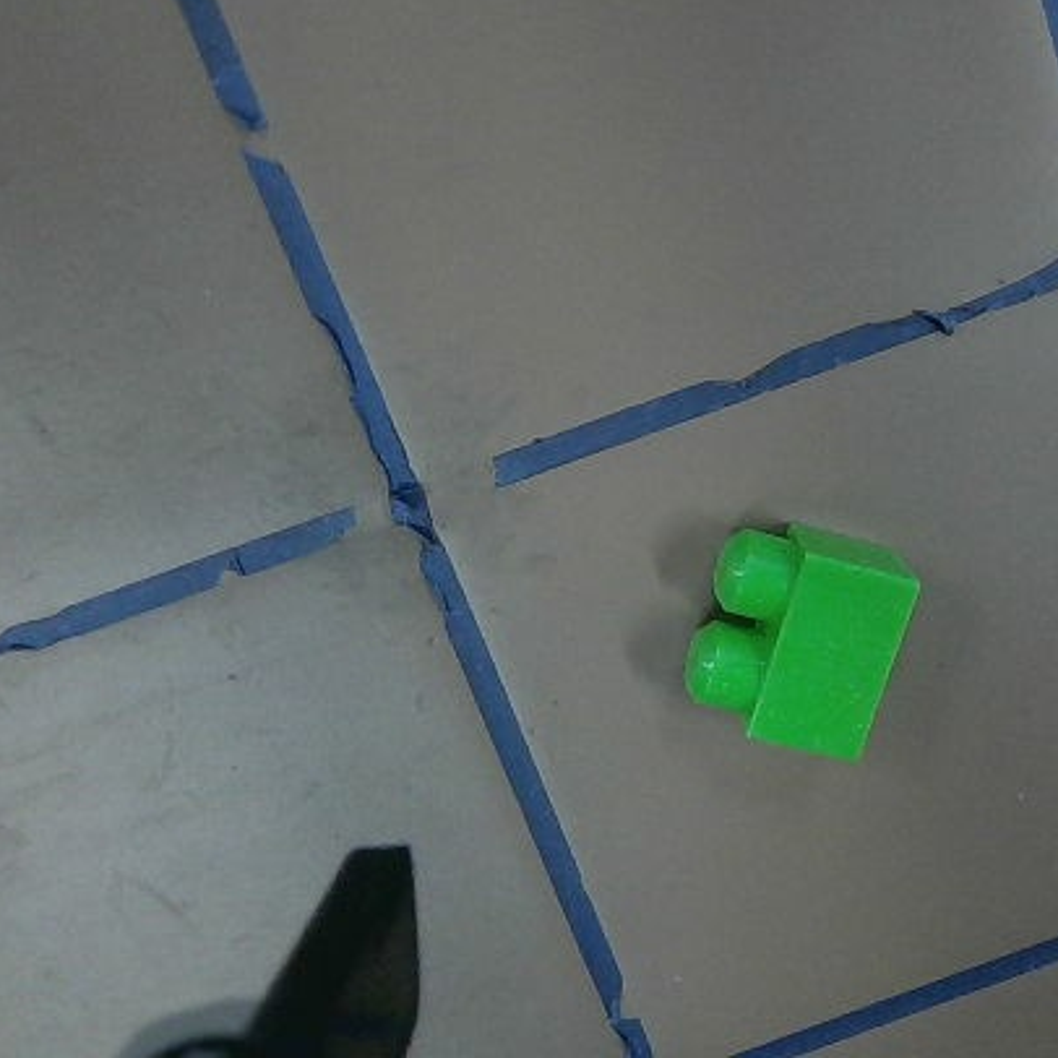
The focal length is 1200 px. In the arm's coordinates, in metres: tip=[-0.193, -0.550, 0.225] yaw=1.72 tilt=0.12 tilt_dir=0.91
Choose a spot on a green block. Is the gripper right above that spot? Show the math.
Green block: at (809, 637)
Where the gripper would land: (668, 487)
Error right in the image: about 0.041 m
Error up in the image: about -0.043 m
Image right, in the arm's axes = (cos(yaw), sin(yaw)) = (cos(1.72), sin(1.72)) = (-0.149, 0.989)
Image up, in the arm's axes = (-sin(yaw), cos(yaw)) = (-0.989, -0.149)
Move = error right * image right + error up * image up = 0.041 * (-0.149, 0.989) + (-0.043) * (-0.989, -0.149) = (0.036, 0.047) m
Target = tip + move = (-0.193, -0.550) + (0.036, 0.047) = (-0.157, -0.503) m
Distance to move = sqrt(0.036^2 + 0.047^2) = 0.059 m
Lined up (within 0.02 m)? 0.059 >= 0.02, so no
